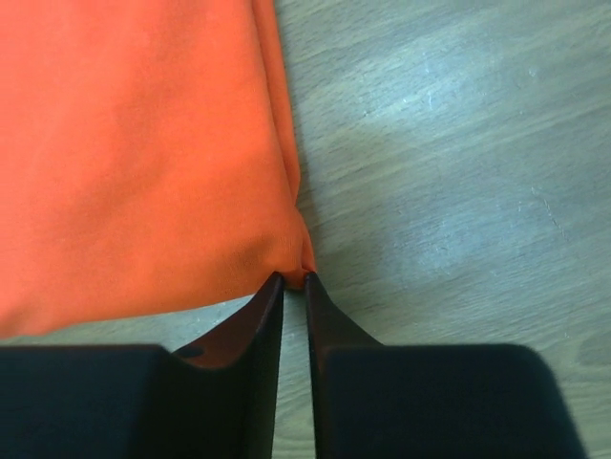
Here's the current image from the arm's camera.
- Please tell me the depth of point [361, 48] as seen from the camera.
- 13.2 centimetres
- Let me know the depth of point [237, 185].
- 12.9 centimetres
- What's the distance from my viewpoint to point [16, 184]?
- 14.2 centimetres
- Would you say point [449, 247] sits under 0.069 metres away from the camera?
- no
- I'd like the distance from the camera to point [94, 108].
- 13.0 centimetres
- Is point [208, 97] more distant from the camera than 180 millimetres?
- no
